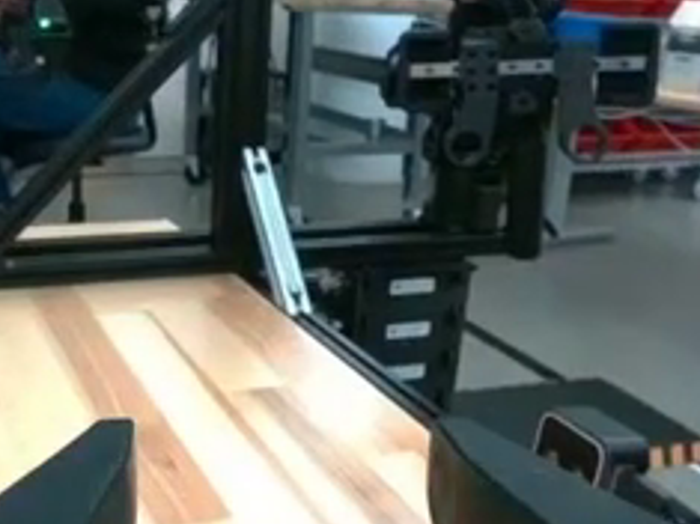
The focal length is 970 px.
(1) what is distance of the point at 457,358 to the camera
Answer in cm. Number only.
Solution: 95
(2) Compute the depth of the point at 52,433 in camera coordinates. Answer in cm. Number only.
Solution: 51
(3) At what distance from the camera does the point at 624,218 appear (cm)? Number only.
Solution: 487
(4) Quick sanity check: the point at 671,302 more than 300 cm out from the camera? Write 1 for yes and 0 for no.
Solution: 1
